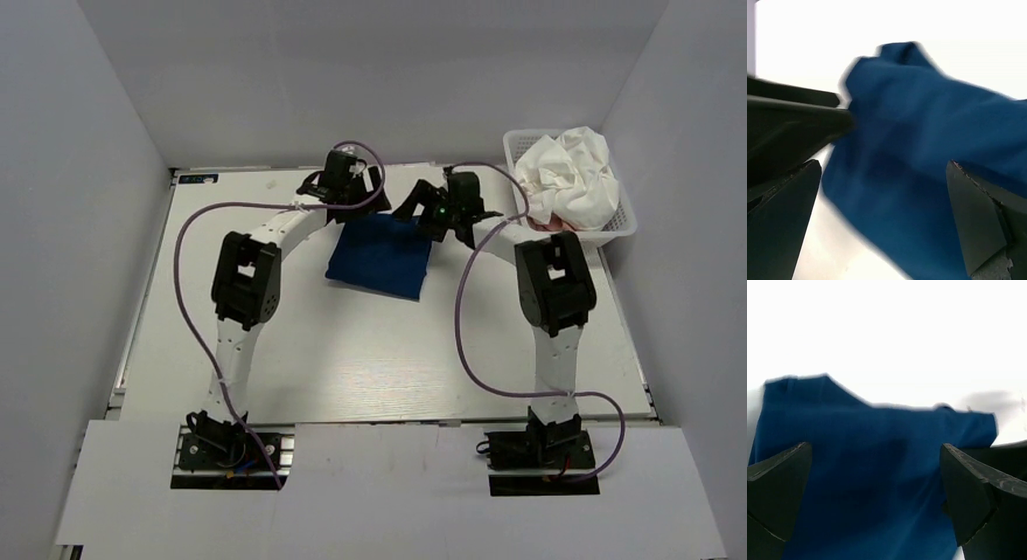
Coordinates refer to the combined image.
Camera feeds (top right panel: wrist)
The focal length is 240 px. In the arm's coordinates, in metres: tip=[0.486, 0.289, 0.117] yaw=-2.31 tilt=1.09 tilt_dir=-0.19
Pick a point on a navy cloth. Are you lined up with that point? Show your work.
Navy cloth: pixel (953, 155)
Going straight down, the gripper lands at: (934, 159)
Error right in the image ≈ 0.017 m
Error up in the image ≈ 0.005 m
Image right, in the arm's axes = (cos(yaw), sin(yaw)) = (cos(-2.31), sin(-2.31)) = (-0.674, -0.739)
Image up, in the arm's axes = (-sin(yaw), cos(yaw)) = (0.739, -0.674)
Move = error right × image right + error up × image up = 0.017 × (-0.674, -0.739) + 0.005 × (0.739, -0.674) = (-0.008, -0.016) m
Target = tip + move = (0.486, 0.289) + (-0.008, -0.016) = (0.478, 0.273) m
Length of the move = √((-0.008)² + (-0.016)²) = 0.018 m
Lined up (within 0.02 m)? 0.018 < 0.02, so yes
